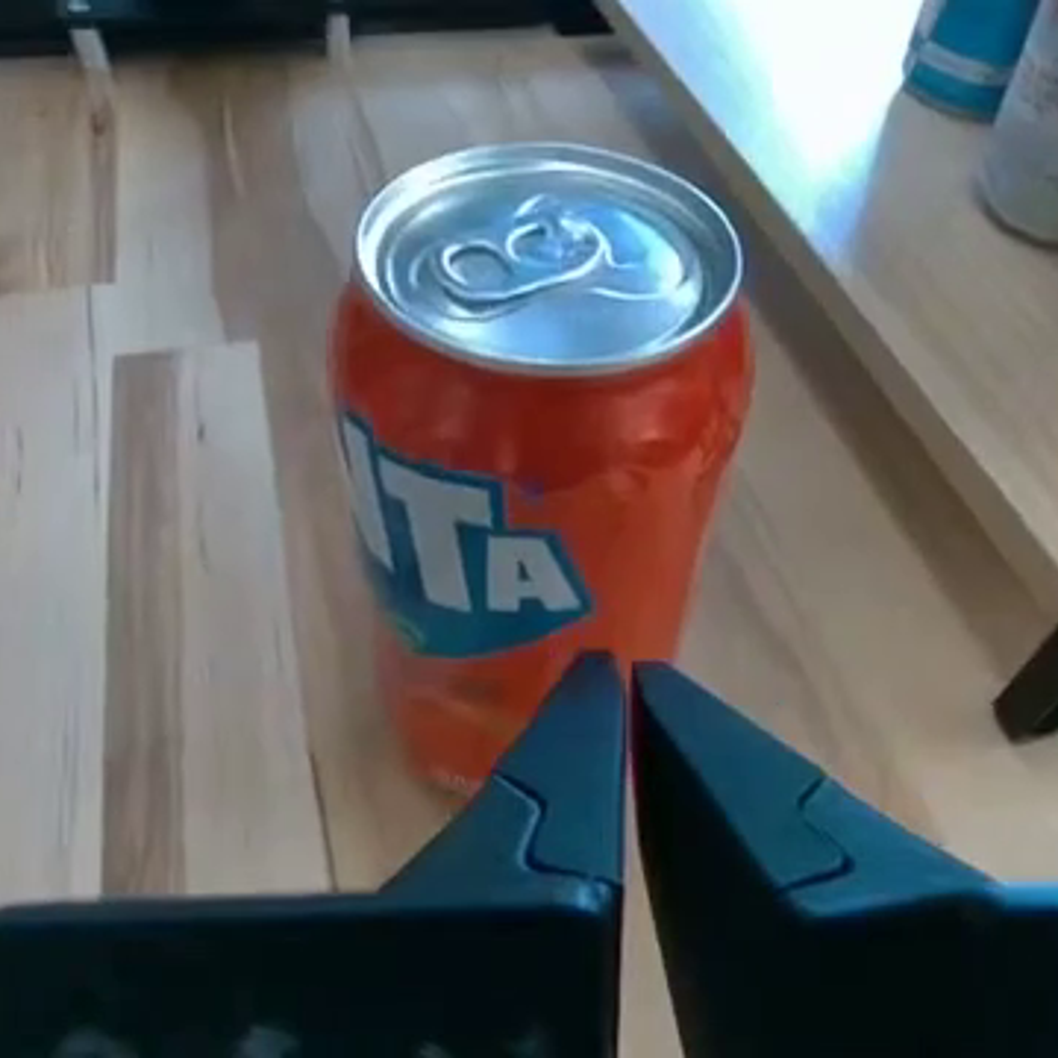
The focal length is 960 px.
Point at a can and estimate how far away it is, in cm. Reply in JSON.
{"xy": [545, 442], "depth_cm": 12.5}
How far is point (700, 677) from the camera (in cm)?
23.3
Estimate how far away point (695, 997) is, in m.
0.08
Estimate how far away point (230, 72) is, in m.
0.42
